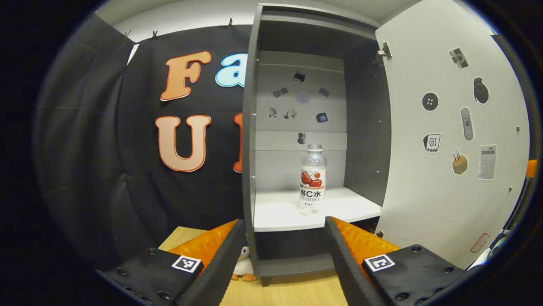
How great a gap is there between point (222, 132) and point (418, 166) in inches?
29.63

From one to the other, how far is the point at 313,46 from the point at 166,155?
0.866 meters

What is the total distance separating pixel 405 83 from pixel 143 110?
43.98 inches

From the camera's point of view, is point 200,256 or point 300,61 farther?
point 300,61

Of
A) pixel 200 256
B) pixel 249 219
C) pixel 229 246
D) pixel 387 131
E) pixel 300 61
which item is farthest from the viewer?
pixel 300 61

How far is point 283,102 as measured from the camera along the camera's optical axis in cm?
60.0

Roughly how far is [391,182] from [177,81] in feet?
3.358

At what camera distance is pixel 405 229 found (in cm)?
25.5

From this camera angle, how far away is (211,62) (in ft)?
2.423

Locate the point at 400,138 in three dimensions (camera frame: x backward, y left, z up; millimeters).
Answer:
(-313, -305, 36)

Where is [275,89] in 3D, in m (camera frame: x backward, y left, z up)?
(-0.593, -0.014, 0.267)

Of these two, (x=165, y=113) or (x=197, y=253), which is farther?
(x=165, y=113)

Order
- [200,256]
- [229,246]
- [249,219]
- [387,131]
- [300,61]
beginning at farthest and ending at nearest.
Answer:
[300,61]
[387,131]
[249,219]
[229,246]
[200,256]

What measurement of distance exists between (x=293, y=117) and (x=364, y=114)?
0.836ft

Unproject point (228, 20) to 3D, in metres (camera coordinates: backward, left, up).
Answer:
(-0.720, 0.293, 0.928)

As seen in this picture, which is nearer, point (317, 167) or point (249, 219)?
point (249, 219)

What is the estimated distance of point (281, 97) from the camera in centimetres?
59.8

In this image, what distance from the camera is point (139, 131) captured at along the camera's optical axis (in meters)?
0.708

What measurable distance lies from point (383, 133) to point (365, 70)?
257 millimetres

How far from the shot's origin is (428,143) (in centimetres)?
22.6

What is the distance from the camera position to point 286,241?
525 millimetres

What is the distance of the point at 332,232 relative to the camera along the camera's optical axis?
116mm

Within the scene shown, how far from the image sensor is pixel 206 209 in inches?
30.95
